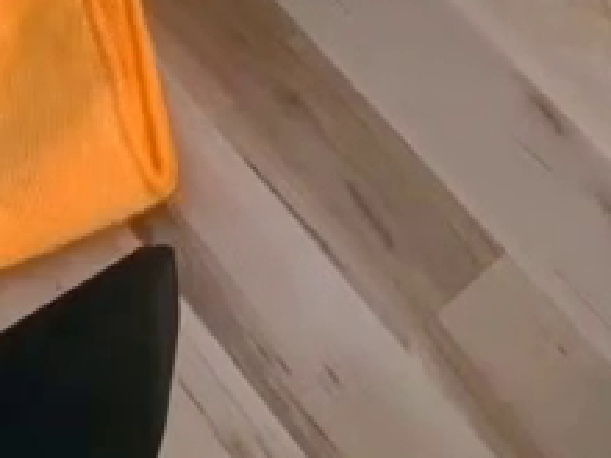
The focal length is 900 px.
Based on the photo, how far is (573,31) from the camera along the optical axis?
0.287 metres

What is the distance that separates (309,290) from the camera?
0.289m

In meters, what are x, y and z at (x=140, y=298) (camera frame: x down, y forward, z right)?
(0.007, 0.091, -0.016)

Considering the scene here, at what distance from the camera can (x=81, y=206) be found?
0.292 meters

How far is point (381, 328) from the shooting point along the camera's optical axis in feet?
0.931

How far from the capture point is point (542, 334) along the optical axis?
0.276 metres

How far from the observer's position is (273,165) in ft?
0.973

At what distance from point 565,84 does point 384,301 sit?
3.55 inches

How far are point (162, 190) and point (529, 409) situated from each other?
132 millimetres

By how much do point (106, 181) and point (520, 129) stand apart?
0.439 feet

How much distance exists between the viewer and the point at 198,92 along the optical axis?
304 mm

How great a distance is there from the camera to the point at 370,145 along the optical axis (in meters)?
0.292

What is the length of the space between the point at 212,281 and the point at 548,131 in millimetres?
118

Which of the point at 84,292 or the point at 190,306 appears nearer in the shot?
the point at 84,292

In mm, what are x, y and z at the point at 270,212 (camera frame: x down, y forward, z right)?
(-6, 294, -11)

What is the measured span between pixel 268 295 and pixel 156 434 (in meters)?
0.190

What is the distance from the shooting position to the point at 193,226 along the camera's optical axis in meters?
0.298

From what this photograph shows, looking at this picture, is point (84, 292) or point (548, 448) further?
point (548, 448)

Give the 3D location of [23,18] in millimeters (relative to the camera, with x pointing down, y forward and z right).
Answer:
(-73, 306, -97)
